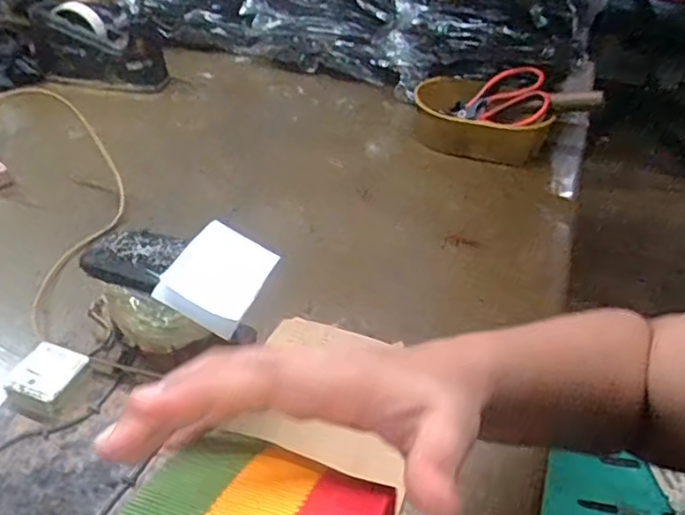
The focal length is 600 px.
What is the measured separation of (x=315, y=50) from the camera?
3.326 ft

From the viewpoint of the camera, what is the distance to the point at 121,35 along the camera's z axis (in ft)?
3.061

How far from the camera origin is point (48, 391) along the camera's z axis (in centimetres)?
44.6

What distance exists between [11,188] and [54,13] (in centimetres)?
37.0

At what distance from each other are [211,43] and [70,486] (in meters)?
0.894

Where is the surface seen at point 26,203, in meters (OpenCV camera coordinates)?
(-0.380, -0.065, 0.722)

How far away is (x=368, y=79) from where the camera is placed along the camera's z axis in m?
0.996

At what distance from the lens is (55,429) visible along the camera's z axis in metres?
0.443

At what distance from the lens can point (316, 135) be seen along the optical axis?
40.73 inches

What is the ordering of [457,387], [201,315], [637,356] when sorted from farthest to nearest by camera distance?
[201,315]
[637,356]
[457,387]

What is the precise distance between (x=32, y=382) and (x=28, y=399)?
14 mm

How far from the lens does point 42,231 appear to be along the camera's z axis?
2.227 ft

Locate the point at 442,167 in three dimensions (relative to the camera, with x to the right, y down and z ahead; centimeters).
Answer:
(14.7, -13.3, 87.6)

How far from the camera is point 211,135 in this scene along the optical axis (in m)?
1.032

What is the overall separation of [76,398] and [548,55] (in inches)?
28.70

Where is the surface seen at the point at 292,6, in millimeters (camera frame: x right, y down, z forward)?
(-83, -415, 987)

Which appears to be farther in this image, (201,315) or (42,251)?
(42,251)

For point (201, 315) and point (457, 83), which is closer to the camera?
point (201, 315)

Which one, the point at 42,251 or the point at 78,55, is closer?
the point at 42,251

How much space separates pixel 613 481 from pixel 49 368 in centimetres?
41.3

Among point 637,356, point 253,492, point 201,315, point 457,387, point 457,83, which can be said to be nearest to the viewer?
point 253,492

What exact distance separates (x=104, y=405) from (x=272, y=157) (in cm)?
64.8

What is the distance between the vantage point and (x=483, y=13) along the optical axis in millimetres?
803
